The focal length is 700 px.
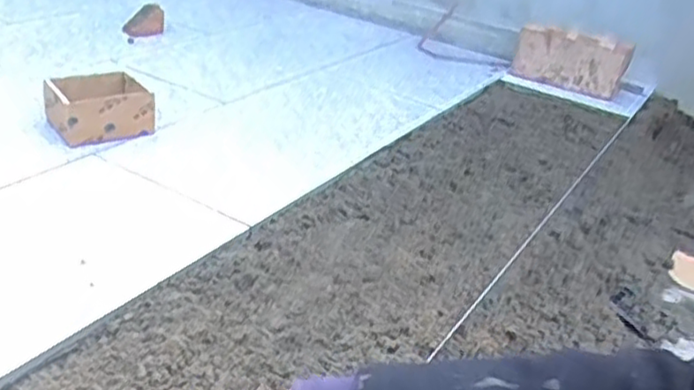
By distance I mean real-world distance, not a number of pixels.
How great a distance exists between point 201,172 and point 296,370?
42.4 cm

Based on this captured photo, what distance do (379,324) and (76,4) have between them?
50.30 inches

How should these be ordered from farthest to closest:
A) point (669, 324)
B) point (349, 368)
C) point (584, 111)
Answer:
point (584, 111), point (669, 324), point (349, 368)

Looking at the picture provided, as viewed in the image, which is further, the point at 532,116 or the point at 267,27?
the point at 267,27

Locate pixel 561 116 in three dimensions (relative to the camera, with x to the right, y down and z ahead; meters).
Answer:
(0.435, -0.159, 1.428)

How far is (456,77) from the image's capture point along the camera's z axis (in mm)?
1574

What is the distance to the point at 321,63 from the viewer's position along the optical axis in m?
1.49

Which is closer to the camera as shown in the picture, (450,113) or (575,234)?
(575,234)

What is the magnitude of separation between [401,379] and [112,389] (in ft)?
1.22

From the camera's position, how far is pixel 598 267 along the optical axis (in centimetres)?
108.5

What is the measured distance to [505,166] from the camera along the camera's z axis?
3.887 feet

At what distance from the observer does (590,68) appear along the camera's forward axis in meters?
1.47

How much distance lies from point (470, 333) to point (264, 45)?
97.4 cm

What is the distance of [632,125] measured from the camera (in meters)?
1.45

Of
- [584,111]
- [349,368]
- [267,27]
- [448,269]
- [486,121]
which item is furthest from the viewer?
[267,27]

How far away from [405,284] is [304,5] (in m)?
1.27

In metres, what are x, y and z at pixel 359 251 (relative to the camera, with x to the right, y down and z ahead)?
(0.017, 0.074, 0.910)

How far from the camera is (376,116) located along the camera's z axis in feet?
4.21

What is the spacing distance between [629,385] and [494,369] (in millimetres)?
73

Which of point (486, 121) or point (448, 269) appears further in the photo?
point (486, 121)

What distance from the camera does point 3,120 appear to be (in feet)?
3.63

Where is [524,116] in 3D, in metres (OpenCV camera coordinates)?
(0.357, -0.159, 1.412)

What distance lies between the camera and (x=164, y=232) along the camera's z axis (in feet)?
2.92
